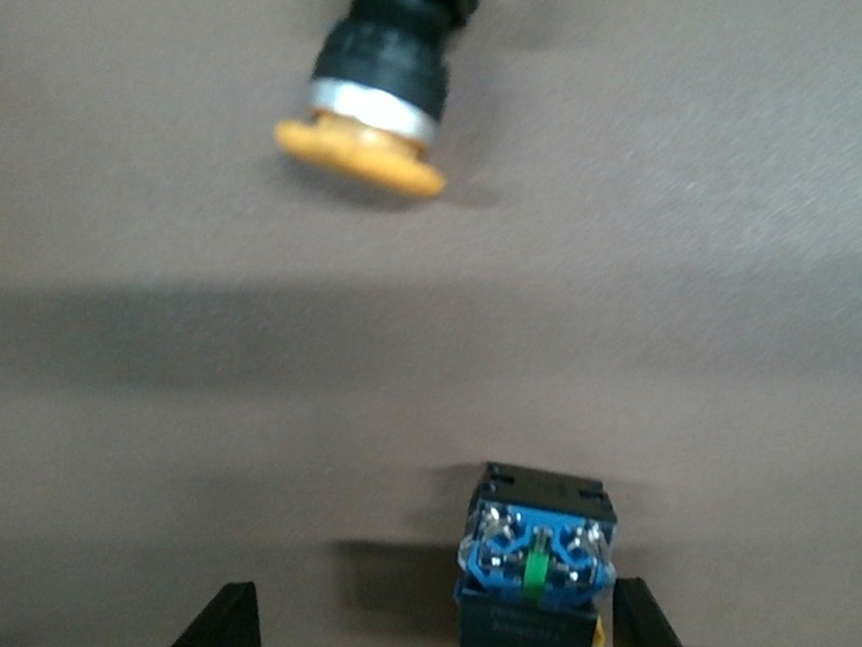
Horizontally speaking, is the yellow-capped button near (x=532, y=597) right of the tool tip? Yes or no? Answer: Yes
